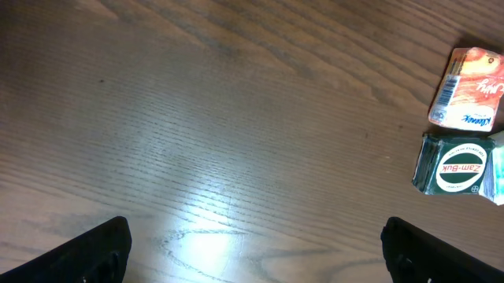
How far should I advance the hand so its fingertips are level with the orange pack seen at <471, 86>? Answer: 16.3 centimetres
Would you say the orange pack seen at <471, 86> is left or right of the gripper? Answer: right
Tell me the up/down offset of the orange pack seen at <471, 86> relative to the end effector's line of sight in the wrist image. Answer: 1.5 centimetres up
